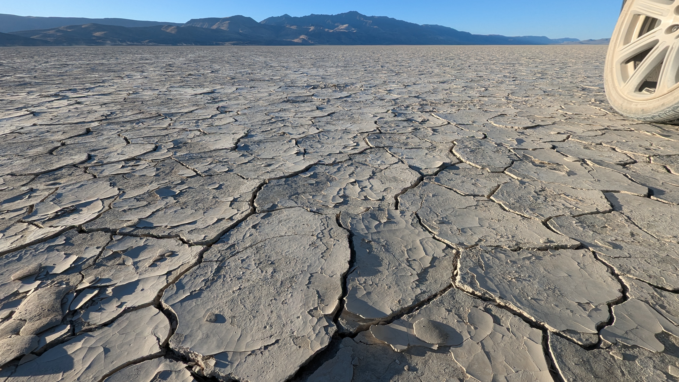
[request] Range to the point at <278, 326>?
[reply] Somewhere near 66.7 centimeters.
[request] camera distance: the wheel spoke at pixel <646, 67> less than the point at <321, 279>? Write 1 for yes and 0 for no.
[reply] 0
[request] what depth is the point at <146, 292> at
[reply] 72.0 centimeters from the camera.
[request] Please tell me the depth of the point at <422, 286> as seen from the camera.
[reply] It's 74.2 centimeters away.
